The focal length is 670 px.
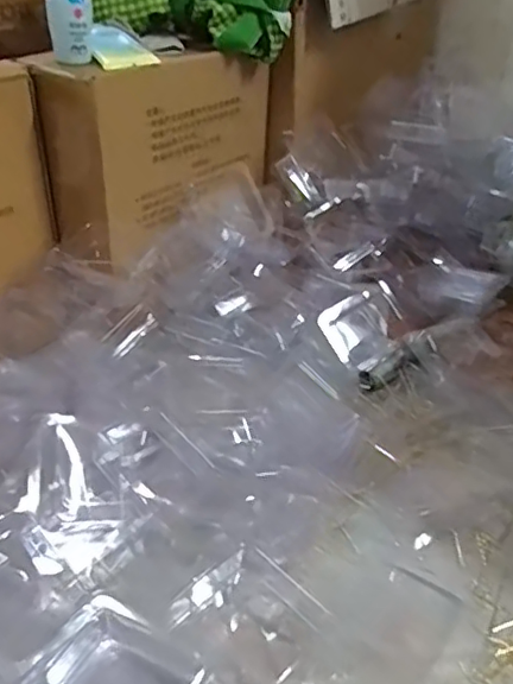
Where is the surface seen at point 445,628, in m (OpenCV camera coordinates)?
(0.123, 0.187, 0.435)

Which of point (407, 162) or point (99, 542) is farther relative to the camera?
point (407, 162)

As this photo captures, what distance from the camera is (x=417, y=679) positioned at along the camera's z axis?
40.3cm

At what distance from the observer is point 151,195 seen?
2.240 feet

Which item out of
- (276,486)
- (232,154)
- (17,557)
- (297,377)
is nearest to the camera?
(17,557)

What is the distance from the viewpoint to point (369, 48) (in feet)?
2.831

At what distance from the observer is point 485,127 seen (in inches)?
33.62

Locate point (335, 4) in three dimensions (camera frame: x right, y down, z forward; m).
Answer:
(0.087, -0.374, 0.732)

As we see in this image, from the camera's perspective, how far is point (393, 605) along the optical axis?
0.451m

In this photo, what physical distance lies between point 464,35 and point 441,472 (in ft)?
2.349

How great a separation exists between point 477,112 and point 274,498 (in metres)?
0.607

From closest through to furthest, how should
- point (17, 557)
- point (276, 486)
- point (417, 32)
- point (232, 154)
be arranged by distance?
point (17, 557), point (276, 486), point (232, 154), point (417, 32)

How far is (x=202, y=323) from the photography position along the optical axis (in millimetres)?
667

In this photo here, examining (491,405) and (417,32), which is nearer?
(491,405)

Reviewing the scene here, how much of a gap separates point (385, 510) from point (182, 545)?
0.159 meters

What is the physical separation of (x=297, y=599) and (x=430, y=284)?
0.440 meters

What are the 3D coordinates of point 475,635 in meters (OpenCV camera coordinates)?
(0.142, 0.190, 0.431)

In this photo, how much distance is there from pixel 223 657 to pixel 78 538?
0.134 metres

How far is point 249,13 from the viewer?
688 millimetres

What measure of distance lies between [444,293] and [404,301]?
0.236ft

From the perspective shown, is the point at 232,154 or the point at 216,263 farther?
the point at 232,154

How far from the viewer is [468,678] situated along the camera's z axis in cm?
40.4

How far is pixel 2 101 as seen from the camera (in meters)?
0.585
